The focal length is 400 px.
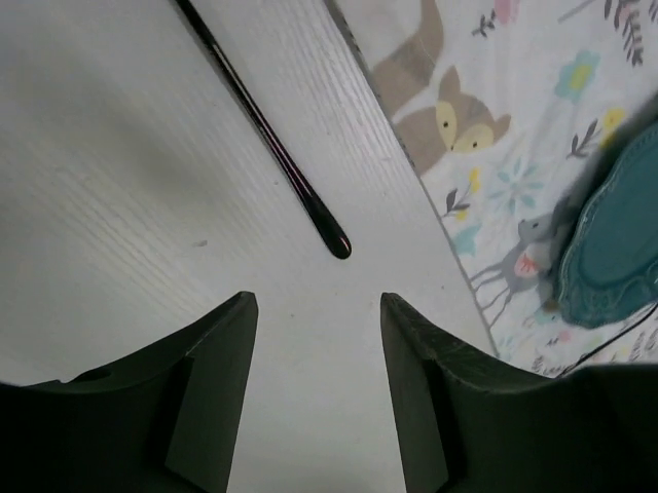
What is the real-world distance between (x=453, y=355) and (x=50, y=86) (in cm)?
15.5

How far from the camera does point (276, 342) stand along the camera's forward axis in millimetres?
240

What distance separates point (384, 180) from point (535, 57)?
0.10 meters

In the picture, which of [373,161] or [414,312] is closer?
[414,312]

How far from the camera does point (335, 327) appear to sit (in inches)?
9.99

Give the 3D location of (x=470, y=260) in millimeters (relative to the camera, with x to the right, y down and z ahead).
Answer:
(93, 5, 269)

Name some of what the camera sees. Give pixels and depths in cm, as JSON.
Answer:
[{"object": "fork", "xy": [267, 134], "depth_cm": 17.1}, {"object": "table", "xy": [103, 205], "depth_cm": 16.3}]

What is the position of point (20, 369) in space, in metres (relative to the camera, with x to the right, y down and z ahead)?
(-0.145, 0.054, 0.185)

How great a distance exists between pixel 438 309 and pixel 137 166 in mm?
212

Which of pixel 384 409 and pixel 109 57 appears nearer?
pixel 109 57

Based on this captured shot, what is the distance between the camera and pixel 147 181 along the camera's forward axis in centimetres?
16.5

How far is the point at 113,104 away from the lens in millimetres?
147

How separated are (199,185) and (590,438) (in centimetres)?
16.7

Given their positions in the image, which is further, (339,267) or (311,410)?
(311,410)

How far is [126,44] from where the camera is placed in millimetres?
139

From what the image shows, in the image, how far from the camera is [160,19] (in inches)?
5.48

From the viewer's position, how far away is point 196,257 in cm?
19.2

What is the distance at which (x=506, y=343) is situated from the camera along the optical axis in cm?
34.3
